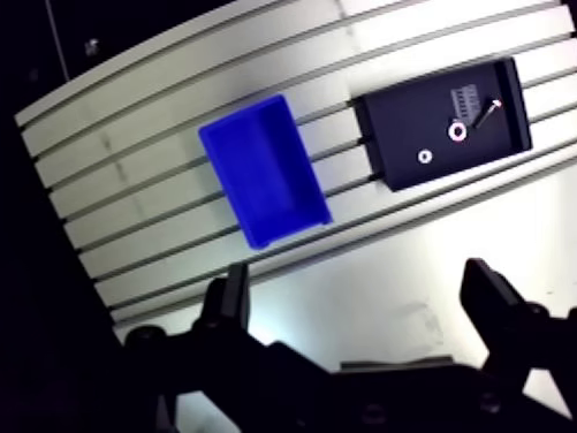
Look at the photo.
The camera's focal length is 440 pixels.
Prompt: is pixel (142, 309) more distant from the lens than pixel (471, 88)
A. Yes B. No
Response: A.

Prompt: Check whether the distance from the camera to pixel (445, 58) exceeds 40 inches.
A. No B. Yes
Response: A.

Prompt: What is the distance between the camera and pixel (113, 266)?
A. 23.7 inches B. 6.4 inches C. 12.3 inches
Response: A.

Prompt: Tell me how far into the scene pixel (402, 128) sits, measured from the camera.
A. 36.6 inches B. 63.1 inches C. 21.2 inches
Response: C.

